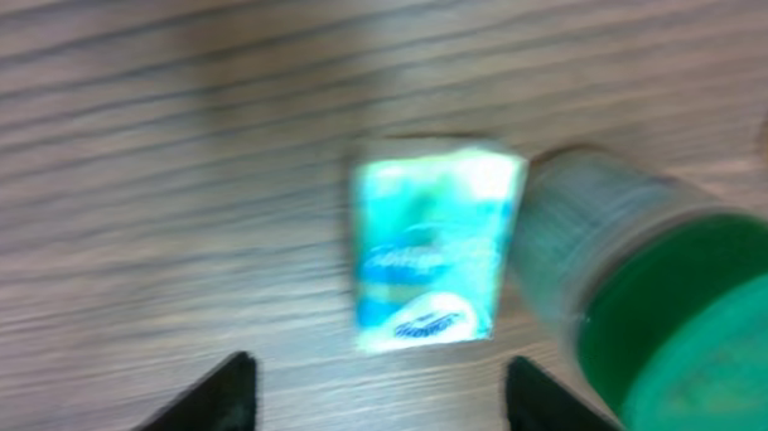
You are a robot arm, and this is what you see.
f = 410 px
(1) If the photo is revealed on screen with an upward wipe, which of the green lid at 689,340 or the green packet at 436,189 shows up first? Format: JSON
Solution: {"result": "the green lid"}
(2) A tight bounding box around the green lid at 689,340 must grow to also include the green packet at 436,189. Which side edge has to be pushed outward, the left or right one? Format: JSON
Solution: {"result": "left"}
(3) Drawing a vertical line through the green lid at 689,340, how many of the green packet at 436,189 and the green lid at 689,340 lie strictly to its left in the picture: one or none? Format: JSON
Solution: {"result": "one"}
